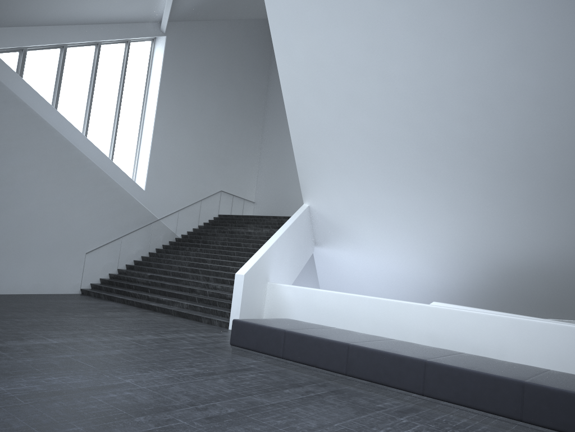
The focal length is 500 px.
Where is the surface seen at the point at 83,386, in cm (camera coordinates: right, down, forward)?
(-224, 187, 547)

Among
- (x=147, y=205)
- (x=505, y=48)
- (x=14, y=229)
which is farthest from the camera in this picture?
(x=147, y=205)

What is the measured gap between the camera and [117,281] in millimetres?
15653

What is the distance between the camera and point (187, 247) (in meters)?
18.2

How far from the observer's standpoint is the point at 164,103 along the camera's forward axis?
738 inches

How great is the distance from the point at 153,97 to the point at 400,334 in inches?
506

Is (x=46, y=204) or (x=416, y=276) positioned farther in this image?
(x=416, y=276)

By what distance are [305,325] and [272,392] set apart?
264cm

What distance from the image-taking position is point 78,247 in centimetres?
1539

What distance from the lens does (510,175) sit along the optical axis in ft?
34.8

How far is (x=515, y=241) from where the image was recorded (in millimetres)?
11803

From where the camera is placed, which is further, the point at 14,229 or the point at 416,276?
the point at 416,276

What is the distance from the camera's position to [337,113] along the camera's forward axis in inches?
505

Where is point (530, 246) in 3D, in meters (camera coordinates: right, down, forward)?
(5.66, 0.70, 11.60)

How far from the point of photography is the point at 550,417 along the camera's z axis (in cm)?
533

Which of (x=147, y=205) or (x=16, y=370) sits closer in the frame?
(x=16, y=370)

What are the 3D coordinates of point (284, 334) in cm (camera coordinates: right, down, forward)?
(-4, 183, 771)

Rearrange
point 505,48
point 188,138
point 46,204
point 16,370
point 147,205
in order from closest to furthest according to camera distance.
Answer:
point 16,370, point 505,48, point 46,204, point 147,205, point 188,138

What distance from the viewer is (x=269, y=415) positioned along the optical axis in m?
5.13

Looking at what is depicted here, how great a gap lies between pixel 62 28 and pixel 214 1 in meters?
6.84

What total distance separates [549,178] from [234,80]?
1639 centimetres

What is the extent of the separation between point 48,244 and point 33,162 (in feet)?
7.75

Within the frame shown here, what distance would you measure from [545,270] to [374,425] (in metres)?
8.47
